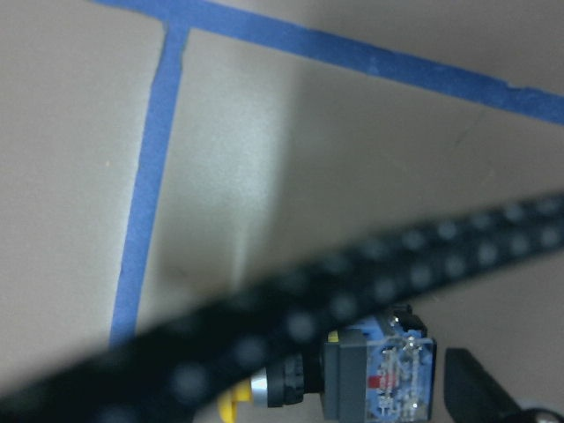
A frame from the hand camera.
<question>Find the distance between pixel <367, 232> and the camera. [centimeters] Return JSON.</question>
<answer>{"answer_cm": 16.4}</answer>
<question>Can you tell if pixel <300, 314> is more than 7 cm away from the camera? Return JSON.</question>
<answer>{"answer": true}</answer>
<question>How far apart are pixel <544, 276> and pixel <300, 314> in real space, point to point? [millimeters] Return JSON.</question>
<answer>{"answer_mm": 101}</answer>
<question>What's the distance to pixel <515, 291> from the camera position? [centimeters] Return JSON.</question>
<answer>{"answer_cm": 16.9}</answer>
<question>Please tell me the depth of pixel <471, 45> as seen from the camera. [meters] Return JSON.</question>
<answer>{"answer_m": 0.146}</answer>
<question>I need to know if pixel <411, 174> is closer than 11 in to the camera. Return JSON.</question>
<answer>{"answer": true}</answer>
